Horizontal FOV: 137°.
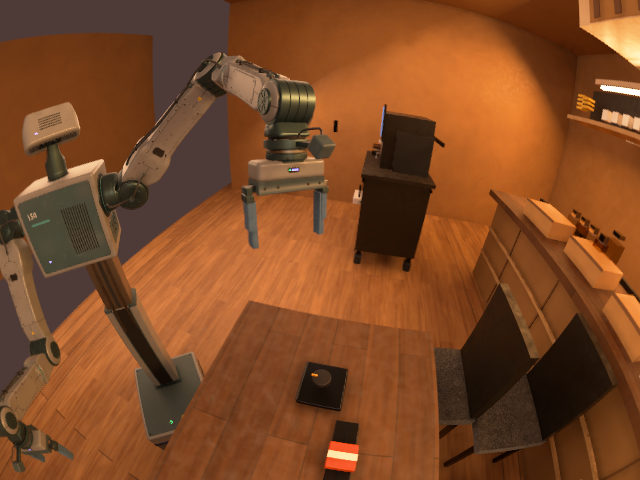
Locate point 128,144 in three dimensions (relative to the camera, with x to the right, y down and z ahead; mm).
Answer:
(-3894, -1942, 4217)

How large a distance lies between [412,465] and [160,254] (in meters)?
3.114

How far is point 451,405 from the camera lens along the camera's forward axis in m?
1.025

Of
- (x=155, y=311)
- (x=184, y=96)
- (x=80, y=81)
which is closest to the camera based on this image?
(x=184, y=96)

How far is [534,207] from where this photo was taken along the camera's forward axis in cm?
168.4

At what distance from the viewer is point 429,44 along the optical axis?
2770mm

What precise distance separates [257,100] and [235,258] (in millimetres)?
2622

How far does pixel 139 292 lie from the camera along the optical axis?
2.195 metres

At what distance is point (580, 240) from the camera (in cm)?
121.4

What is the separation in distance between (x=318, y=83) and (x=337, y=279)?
9.101 ft

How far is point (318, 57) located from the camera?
10.499 ft

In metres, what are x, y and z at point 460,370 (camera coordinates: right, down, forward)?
(0.768, 0.713, 1.200)

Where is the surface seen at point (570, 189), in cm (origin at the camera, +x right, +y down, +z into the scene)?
(383.7, -77.4, 276.0)

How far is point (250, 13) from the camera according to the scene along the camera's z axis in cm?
295.1

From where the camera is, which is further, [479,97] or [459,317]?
[479,97]

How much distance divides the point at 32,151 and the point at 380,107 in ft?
12.513

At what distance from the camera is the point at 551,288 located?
1.307 meters

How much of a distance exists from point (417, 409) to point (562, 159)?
4.608 m

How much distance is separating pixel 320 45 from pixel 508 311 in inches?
151.57

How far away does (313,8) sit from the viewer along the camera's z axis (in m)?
2.804

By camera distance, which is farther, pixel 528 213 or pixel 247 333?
pixel 528 213

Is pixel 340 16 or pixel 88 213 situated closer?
pixel 88 213

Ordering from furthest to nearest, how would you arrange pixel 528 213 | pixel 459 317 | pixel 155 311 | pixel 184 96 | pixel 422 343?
pixel 459 317 → pixel 155 311 → pixel 528 213 → pixel 422 343 → pixel 184 96
